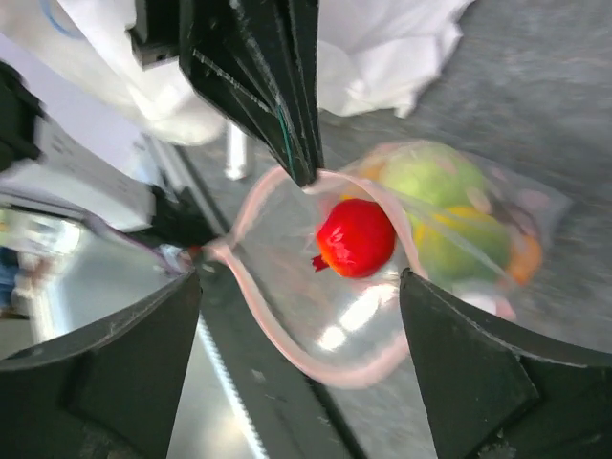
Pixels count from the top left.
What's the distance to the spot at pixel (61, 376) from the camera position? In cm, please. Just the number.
6.4

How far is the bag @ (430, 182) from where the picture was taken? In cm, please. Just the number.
30.3

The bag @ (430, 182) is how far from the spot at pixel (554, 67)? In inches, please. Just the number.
9.9

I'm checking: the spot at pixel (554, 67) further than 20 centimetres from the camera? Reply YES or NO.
YES

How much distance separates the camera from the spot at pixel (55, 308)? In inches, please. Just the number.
35.2

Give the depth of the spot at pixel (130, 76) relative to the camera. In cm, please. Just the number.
32.7

